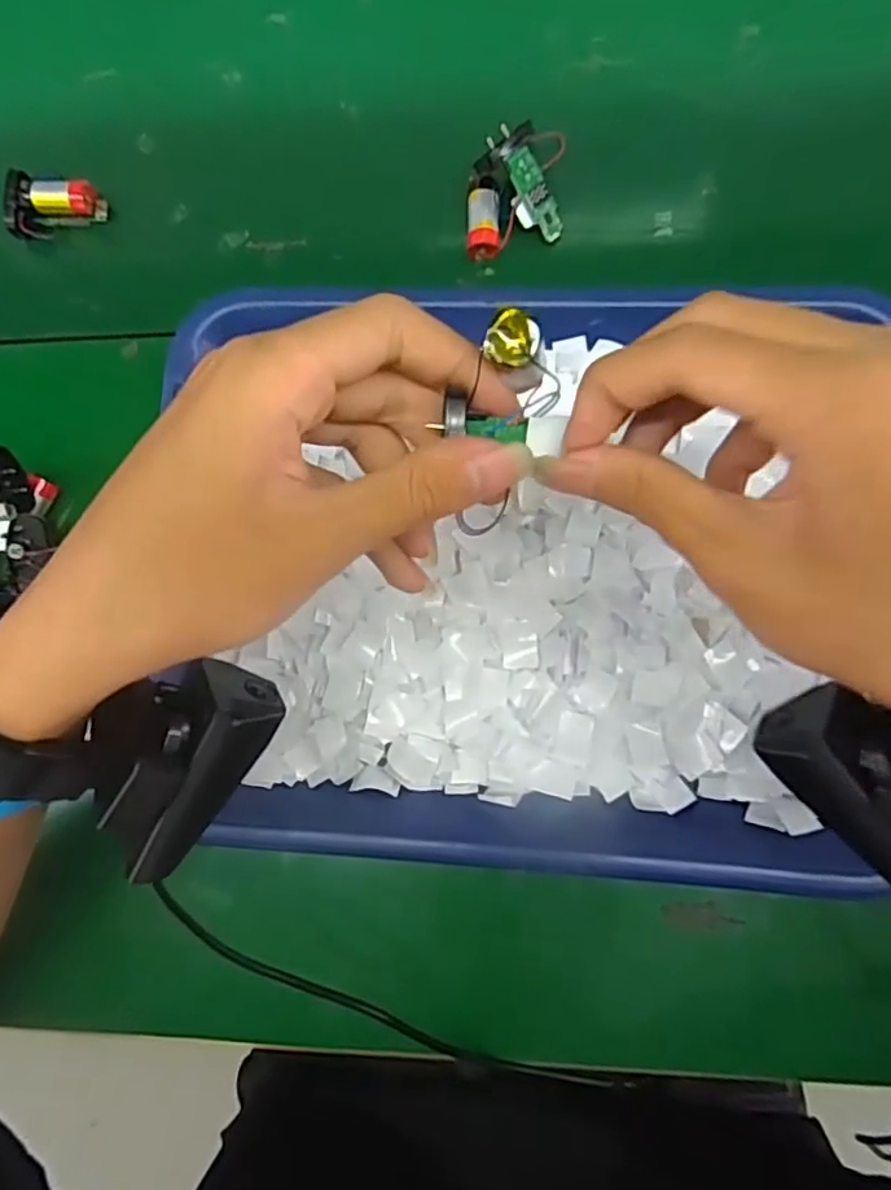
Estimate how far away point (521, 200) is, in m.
0.34
